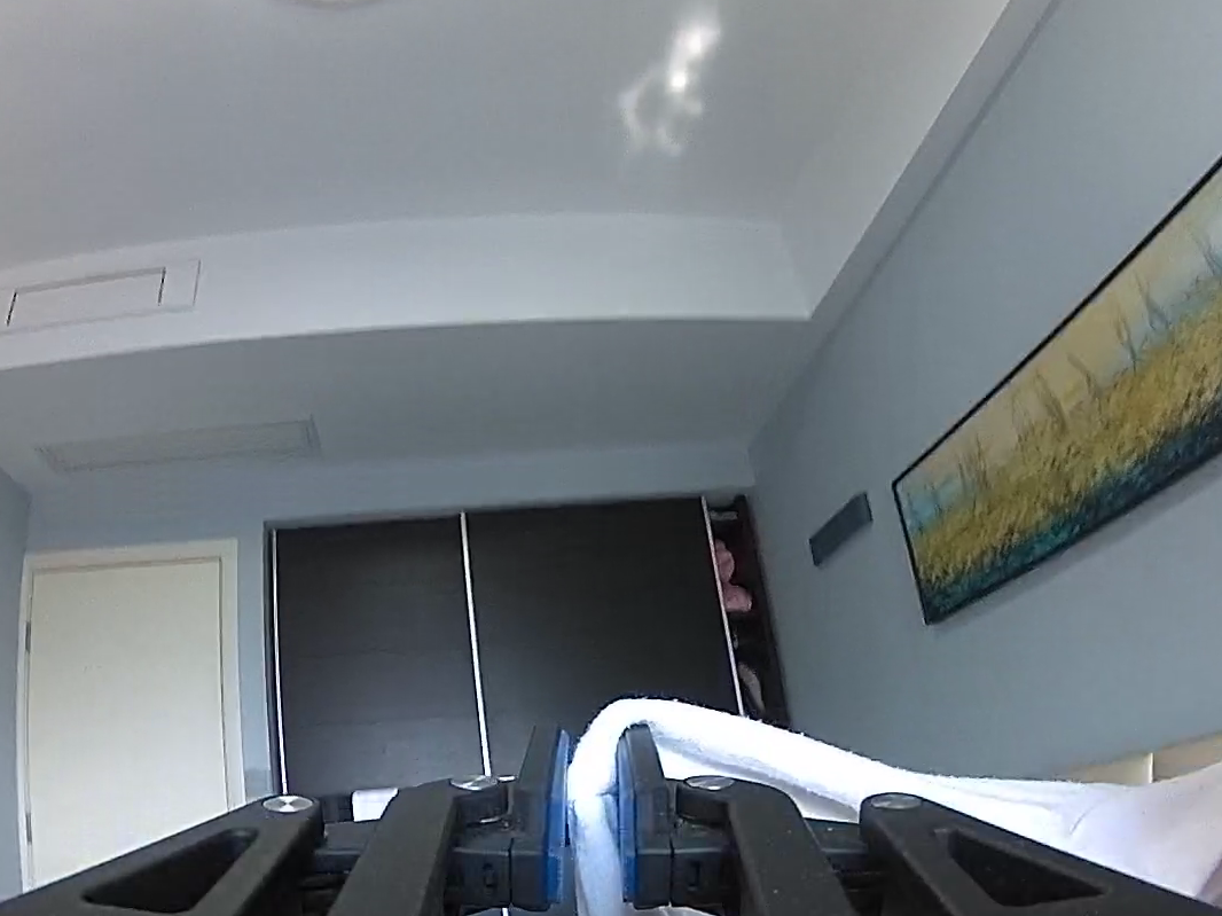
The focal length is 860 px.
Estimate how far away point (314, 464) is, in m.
2.992
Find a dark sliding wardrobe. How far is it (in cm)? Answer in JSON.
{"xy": [501, 644], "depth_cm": 295.6}
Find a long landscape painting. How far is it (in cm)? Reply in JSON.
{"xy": [1153, 393], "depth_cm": 127.3}
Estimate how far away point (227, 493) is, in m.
2.927
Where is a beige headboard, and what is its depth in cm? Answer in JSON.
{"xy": [1199, 750], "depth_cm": 113.7}
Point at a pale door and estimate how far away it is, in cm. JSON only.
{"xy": [132, 704], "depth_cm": 262.0}
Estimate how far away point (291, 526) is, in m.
2.969
